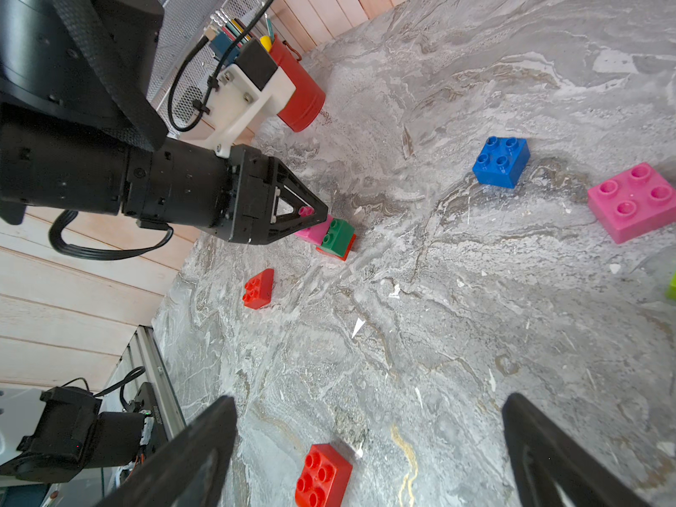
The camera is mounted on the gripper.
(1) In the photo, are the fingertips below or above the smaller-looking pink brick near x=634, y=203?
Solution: In the photo, the fingertips are below the smaller-looking pink brick near x=634, y=203.
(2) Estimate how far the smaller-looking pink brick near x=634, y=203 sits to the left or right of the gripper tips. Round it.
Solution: 6 in right or so.
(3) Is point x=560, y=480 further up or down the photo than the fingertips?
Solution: In the photo, point x=560, y=480 appears further down.
